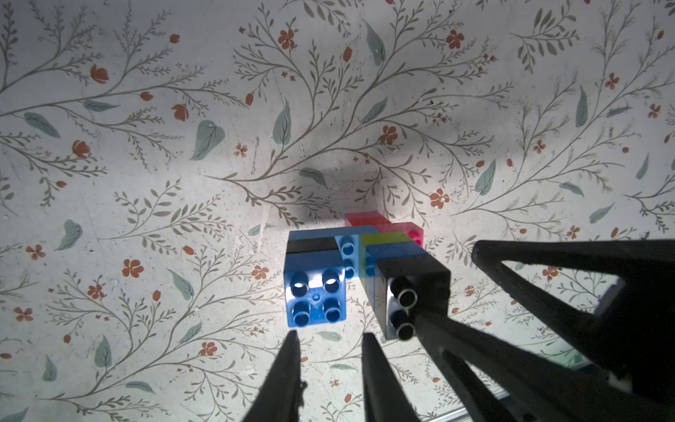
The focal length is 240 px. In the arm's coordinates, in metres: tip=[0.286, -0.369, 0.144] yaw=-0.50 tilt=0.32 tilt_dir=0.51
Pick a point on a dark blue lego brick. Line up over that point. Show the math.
Dark blue lego brick: pixel (397, 249)
Where the gripper would land: (329, 306)
Offset right in the picture ≈ 0.040 m
Offset up in the picture ≈ 0.022 m
Picture right, in the arm's axes = (cos(yaw), sin(yaw)) = (cos(-0.50), sin(-0.50)) = (0.878, -0.479)
Picture up, in the arm's axes = (-sin(yaw), cos(yaw)) = (0.479, 0.878)
Move = offset right × picture right + offset up × picture up = 0.040 × (0.878, -0.479) + 0.022 × (0.479, 0.878) = (0.046, 0.000) m
Target = tip + move = (0.286, -0.369) + (0.046, 0.000) = (0.332, -0.369) m
Length of the move = √(0.046² + 0.000²) = 0.046 m
Already lined up (within 0.02 m)? 0.046 ≥ 0.02, so no
